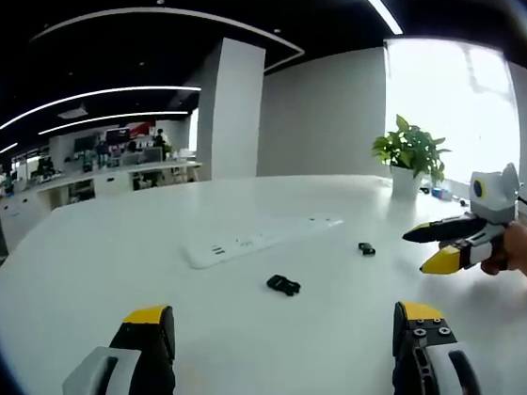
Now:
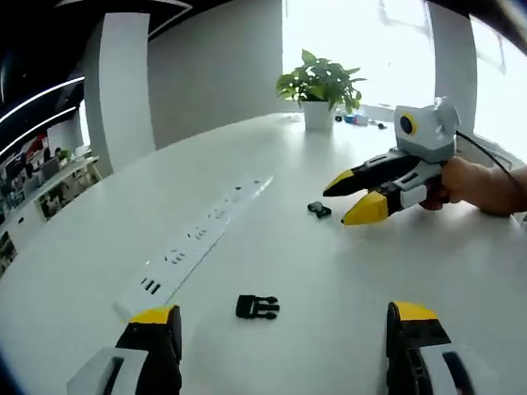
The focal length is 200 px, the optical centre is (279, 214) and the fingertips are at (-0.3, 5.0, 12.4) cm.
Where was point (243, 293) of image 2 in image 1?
[278, 274]
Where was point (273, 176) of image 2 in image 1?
[343, 219]
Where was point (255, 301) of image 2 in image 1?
[283, 280]
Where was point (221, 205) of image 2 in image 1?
[293, 225]
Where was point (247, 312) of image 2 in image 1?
[274, 284]
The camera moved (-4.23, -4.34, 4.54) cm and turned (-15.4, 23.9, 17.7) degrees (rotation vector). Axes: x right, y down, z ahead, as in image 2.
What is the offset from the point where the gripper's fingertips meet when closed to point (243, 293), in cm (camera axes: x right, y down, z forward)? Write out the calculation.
In image 1: (278, 274)
Lens distortion: small
With the camera's turn undone = (278, 274) rotated by (15.4, -23.9, -17.7) degrees = (204, 232)
Parallax in y = 232 - 293 = -61 px
Pixels from centre = 232 - 214 = 18 px
Depth = (focal length · move down - pixels from centre · move ahead) / parallax = (200 · (-4.34) - 18 · 4.54) / (-61) = (-868 - 81.72) / (-61) = -949.72 / (-61) = 15.6 cm
Right of the camera ≈ -3.0 cm
Down from the camera ≈ 6.6 cm
From the fingertips = (right, down, depth) - fingertips = (-3.0, 6.6, 15.6) - (-0.3, 5.0, 12.4) = (-2.7, 1.6, 3.2) cm
Between the fingers? no
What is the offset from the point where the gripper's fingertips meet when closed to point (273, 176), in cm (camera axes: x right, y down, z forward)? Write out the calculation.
In image 1: (343, 219)
Lens distortion: too large to triangulate
Estimated depth ≈ 34.8 cm
Right of the camera ≈ -1.0 cm
Down from the camera ≈ -6.8 cm
From the fingertips = (right, down, depth) - fingertips = (-1.0, -6.8, 34.8) - (-0.3, 5.0, 12.4) = (-0.7, -11.8, 22.4) cm
Between the fingers? no
